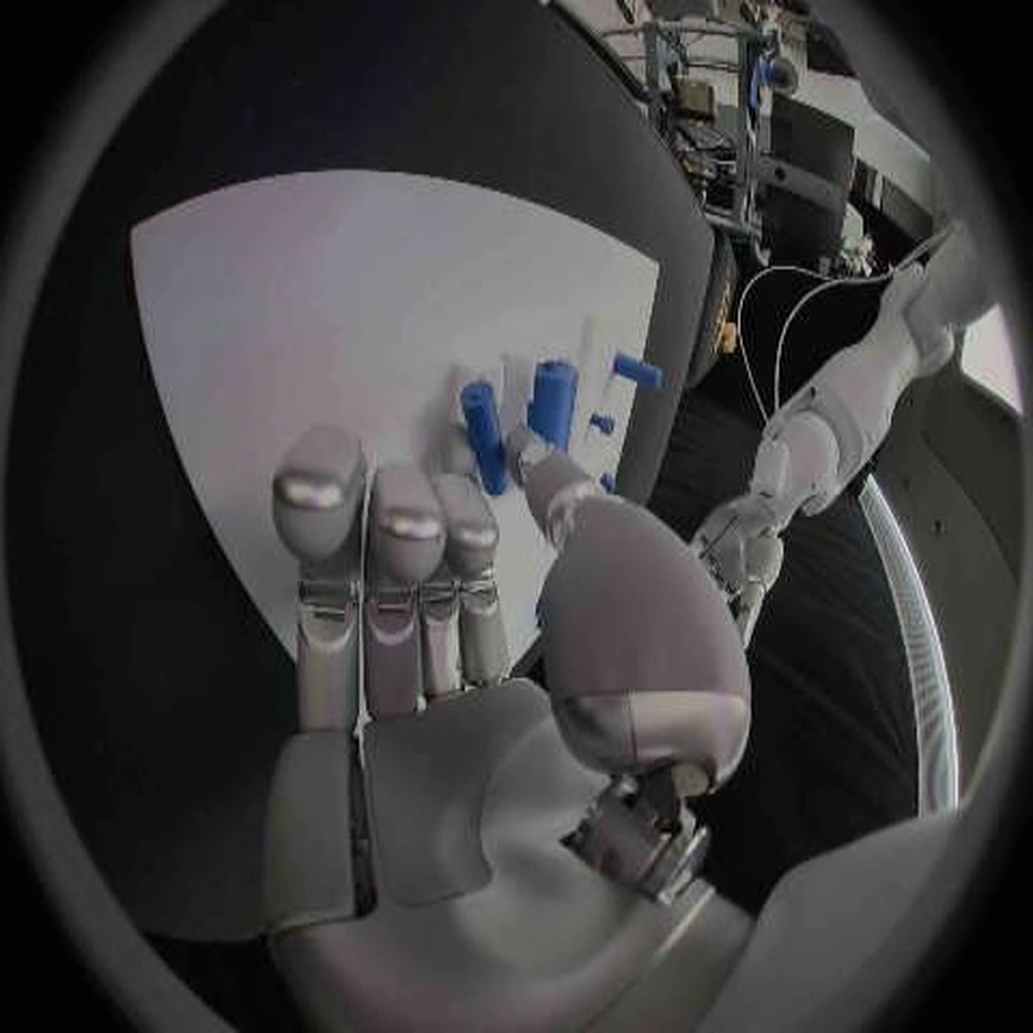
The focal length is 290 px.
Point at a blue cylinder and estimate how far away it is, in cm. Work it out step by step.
Pixel: (549, 414)
Opposite edges: (531, 401), (574, 408)
Apparent span = √((574 − 531)² + (408 − 401)²) = 44 px
Actual span ≈ 2.4 cm
Distance = focal length × actual span ÷ apparent span = 290 × 2.4 ÷ 44 = 15.8 cm
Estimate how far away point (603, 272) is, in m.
0.181
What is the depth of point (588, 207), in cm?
14.7
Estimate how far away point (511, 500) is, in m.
0.204
